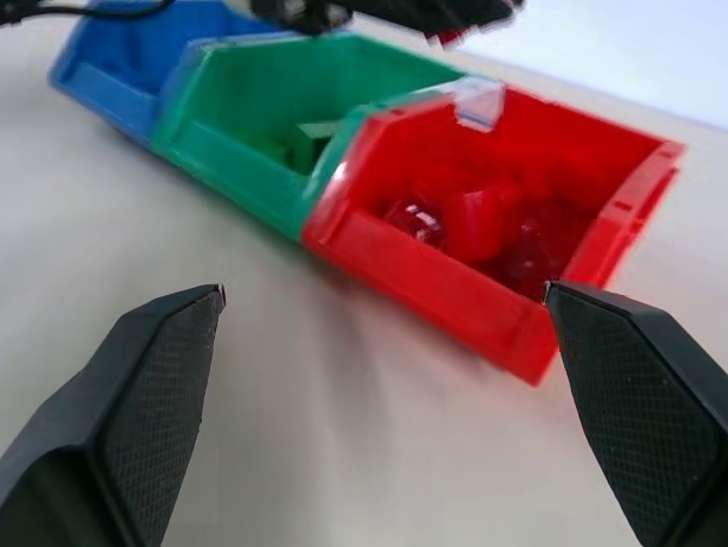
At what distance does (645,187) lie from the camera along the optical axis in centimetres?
19.1

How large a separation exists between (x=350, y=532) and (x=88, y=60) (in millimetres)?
339

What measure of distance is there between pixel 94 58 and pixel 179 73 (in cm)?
10.3

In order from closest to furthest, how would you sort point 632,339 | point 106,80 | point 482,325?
point 632,339, point 482,325, point 106,80

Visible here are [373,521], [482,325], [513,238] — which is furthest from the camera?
[513,238]

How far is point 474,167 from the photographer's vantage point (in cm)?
28.7

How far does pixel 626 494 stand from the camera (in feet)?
0.238

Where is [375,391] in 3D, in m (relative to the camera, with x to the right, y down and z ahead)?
(0.005, 0.047, 0.186)

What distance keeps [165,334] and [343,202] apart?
14.9cm

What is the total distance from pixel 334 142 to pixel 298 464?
14.0cm

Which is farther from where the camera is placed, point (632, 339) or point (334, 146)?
point (334, 146)

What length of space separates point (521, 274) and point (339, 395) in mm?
104

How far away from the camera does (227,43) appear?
10.67 inches

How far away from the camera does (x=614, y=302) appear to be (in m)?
0.080

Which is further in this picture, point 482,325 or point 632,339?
point 482,325

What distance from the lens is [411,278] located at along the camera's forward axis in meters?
0.198

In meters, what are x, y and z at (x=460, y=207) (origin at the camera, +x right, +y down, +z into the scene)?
(0.043, -0.030, 0.210)

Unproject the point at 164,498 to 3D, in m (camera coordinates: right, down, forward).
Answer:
(-0.030, 0.034, 0.070)

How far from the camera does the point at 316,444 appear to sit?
0.542ft

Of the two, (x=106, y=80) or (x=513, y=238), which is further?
(x=106, y=80)

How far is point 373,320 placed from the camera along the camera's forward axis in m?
0.218

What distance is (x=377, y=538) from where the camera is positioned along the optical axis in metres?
0.142

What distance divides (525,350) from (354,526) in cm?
8.5
